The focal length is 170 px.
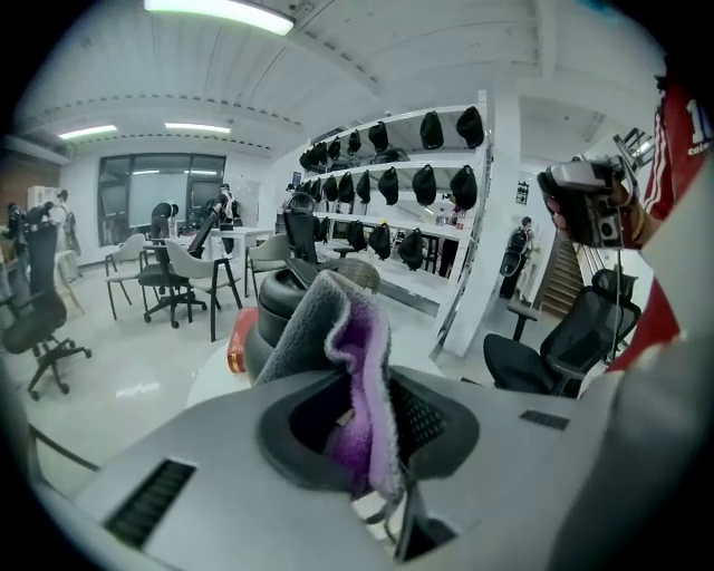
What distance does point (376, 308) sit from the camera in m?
0.097

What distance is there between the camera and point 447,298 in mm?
992

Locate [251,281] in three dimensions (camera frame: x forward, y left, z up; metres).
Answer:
(2.252, 1.626, 0.020)

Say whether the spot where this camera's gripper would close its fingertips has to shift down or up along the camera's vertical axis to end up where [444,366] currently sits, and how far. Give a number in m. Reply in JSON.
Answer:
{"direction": "down", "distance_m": 0.654}

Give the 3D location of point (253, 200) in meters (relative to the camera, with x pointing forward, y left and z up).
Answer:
(3.763, 2.837, 2.209)

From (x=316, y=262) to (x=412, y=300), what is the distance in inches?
48.96

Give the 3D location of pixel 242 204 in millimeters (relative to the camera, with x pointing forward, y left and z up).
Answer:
(3600, 3055, 2038)

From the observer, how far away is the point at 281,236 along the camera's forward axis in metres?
1.490

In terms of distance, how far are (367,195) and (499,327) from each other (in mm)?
2232

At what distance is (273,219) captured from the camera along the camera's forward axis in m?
4.317

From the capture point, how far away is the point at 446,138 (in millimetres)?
1098

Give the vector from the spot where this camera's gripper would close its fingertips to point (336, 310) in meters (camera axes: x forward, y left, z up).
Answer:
(-0.013, 0.022, 0.037)

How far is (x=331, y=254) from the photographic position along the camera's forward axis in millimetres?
1522

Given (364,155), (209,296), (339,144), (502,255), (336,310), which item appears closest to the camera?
(336,310)

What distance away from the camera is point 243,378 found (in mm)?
238

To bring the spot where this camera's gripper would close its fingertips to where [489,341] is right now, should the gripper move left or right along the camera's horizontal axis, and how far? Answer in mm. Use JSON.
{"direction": "right", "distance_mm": 793}

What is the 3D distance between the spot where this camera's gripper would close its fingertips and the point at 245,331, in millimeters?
308

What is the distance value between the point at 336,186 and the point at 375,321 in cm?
173.1

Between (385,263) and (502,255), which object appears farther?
(385,263)

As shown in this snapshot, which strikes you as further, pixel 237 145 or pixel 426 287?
pixel 237 145

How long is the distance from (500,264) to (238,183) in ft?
17.640

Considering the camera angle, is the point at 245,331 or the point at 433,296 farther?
the point at 433,296

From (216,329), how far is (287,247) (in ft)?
3.323

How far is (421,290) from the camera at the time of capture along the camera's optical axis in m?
1.125

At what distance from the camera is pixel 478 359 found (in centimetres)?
131.6

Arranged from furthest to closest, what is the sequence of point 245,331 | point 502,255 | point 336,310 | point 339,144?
point 339,144, point 502,255, point 245,331, point 336,310

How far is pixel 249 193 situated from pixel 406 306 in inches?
184.20
